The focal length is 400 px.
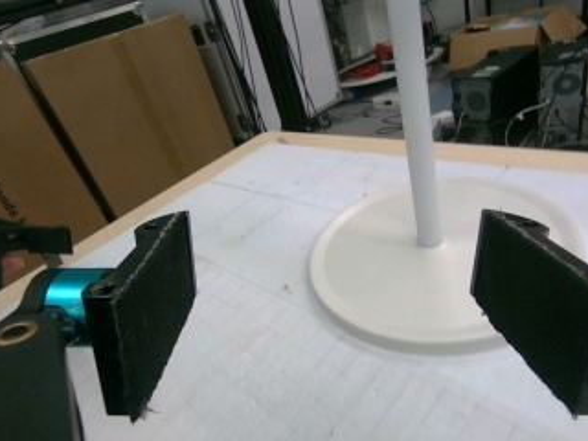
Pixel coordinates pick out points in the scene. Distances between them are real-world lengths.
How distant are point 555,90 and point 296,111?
936 millimetres

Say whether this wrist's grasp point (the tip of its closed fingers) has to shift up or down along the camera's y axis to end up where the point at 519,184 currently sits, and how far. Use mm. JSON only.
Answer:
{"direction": "up", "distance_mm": 40}

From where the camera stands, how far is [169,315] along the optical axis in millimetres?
88

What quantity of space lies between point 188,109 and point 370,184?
5.592ft

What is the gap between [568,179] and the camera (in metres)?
0.361

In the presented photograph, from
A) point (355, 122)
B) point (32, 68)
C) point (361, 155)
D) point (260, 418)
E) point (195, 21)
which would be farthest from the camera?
point (355, 122)

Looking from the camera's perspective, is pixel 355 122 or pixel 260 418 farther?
pixel 355 122

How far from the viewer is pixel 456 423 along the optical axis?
0.214 m

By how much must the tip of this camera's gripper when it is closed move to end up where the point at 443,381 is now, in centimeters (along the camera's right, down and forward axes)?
(8.0, 8.9, 12.3)

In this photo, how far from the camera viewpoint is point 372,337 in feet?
0.887

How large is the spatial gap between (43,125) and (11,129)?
0.363ft

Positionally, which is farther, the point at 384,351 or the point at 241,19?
the point at 241,19

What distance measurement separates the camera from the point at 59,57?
1.634 metres

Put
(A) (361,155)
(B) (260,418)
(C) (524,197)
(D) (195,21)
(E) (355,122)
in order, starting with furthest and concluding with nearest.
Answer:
(E) (355,122) → (D) (195,21) → (A) (361,155) → (C) (524,197) → (B) (260,418)

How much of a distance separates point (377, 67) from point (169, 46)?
145.5 cm

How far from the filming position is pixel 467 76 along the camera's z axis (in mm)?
1498

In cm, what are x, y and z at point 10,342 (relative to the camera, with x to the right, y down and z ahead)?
(-4.2, 1.8, 5.9)

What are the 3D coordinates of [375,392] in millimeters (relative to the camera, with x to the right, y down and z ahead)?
(50, 105, 243)

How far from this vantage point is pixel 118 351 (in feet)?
0.224

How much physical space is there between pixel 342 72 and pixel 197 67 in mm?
1187

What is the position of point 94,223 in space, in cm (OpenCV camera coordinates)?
(-92.0, 1.3, 183.2)

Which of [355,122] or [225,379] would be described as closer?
[225,379]

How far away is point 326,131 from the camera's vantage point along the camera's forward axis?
2443 millimetres

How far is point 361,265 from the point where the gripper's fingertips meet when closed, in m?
0.222

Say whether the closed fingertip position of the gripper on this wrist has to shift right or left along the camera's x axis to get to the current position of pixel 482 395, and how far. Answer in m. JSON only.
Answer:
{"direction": "right", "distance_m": 0.097}

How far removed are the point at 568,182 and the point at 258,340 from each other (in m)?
0.305

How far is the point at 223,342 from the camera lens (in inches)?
12.41
